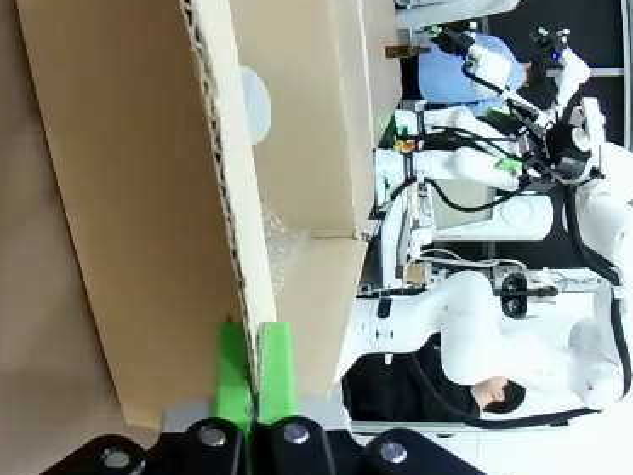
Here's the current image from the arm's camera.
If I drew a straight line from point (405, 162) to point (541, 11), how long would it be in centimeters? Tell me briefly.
Somewhere around 268 cm.
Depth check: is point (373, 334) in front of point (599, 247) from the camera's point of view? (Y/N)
N
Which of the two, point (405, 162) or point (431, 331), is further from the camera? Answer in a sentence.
Point (405, 162) is the farther one.
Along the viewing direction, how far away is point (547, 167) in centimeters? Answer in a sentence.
Point (547, 167) sits about 95 cm away.
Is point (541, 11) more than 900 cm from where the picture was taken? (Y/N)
N
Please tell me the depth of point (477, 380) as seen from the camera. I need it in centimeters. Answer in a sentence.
The camera is 118 cm from point (477, 380).
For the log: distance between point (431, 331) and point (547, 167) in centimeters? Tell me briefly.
Around 44 cm.
